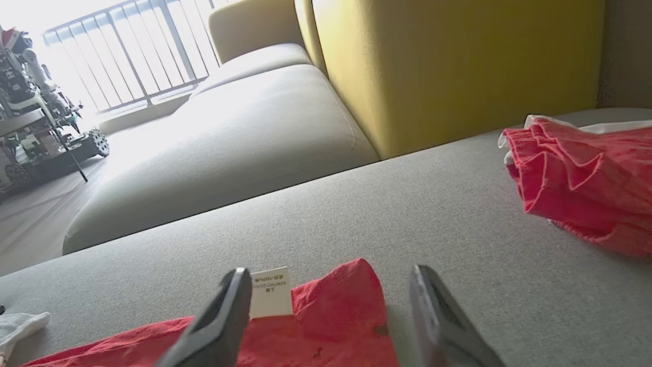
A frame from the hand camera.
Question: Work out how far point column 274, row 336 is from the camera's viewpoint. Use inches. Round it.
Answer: roughly 9 in

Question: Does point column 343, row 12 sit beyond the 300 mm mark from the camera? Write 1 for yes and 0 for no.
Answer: 1

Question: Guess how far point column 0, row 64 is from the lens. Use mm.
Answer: roughly 2533 mm

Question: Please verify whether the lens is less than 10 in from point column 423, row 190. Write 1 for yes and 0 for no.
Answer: 0

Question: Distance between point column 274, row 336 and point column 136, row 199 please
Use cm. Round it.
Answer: roughly 53 cm

